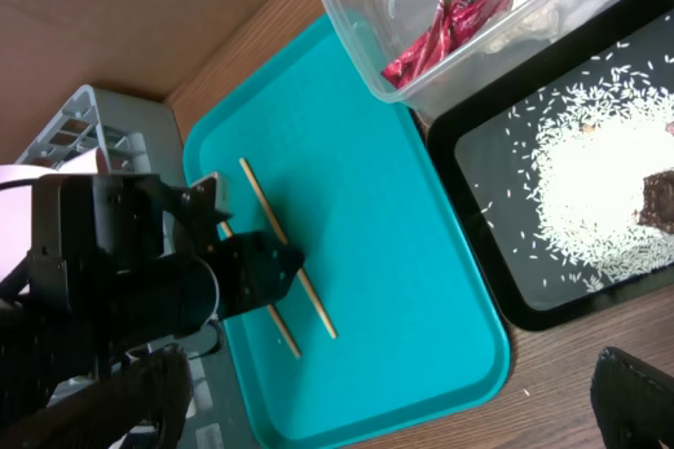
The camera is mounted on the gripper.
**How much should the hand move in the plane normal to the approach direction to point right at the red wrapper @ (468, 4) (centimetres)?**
Right by 5.9 centimetres and up by 8.5 centimetres.

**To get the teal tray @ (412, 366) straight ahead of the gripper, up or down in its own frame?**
Down.

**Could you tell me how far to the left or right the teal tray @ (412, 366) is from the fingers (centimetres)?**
Right by 1.9 centimetres.

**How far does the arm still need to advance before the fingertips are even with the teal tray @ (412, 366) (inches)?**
About 8.7 inches.

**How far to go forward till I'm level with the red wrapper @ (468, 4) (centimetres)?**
About 28.7 centimetres.

